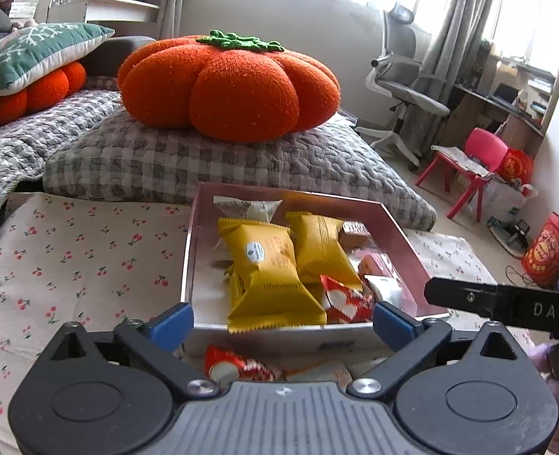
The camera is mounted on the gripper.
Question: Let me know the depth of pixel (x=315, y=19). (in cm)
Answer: 166.3 centimetres

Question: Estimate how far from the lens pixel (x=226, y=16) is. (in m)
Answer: 1.592 metres

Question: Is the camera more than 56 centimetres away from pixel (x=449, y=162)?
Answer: yes

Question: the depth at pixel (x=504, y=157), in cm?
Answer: 115.4 centimetres

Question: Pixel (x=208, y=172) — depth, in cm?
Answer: 35.6 centimetres

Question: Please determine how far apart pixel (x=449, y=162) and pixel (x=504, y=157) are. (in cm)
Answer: 36.8 centimetres

